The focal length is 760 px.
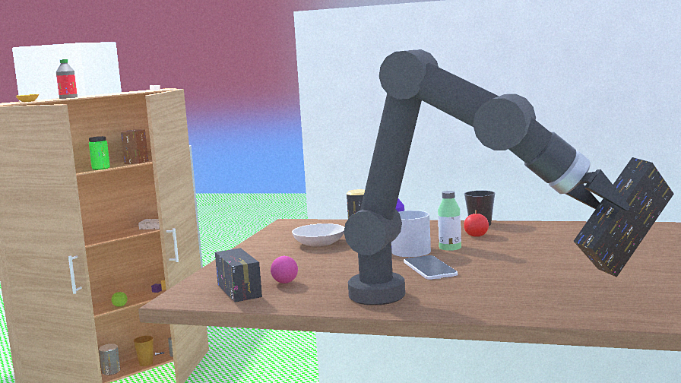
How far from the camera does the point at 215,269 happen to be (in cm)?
171.1

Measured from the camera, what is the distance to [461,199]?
231.4 cm

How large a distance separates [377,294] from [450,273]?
21.7 cm

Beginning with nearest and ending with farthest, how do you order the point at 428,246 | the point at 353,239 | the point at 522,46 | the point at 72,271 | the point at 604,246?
the point at 604,246 < the point at 353,239 < the point at 428,246 < the point at 522,46 < the point at 72,271

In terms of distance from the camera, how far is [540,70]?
85.62 inches

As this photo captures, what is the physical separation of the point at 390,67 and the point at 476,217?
0.638 metres

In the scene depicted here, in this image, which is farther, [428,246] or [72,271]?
[72,271]

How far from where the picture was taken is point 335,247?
183.7 cm

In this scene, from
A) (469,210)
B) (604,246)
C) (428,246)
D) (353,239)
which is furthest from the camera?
(469,210)

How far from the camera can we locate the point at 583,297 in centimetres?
138.9

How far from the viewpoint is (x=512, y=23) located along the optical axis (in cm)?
217.1

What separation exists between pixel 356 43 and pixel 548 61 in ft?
1.871

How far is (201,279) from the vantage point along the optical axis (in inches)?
64.67

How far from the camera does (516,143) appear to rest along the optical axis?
1.187m

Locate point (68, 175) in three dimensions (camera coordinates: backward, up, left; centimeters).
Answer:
(-251.3, 5.4, 89.9)

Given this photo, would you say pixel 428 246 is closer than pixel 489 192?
Yes

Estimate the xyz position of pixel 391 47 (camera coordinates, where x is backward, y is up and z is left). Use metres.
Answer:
(-2.283, 0.433, -0.154)

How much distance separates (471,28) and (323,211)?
735 millimetres

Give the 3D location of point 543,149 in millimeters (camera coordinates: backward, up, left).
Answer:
(-1207, 67, -322)

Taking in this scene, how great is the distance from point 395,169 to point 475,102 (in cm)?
21.1

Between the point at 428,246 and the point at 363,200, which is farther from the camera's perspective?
the point at 428,246

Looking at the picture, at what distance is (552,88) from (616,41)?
8.29 inches

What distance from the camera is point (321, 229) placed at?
6.345 feet
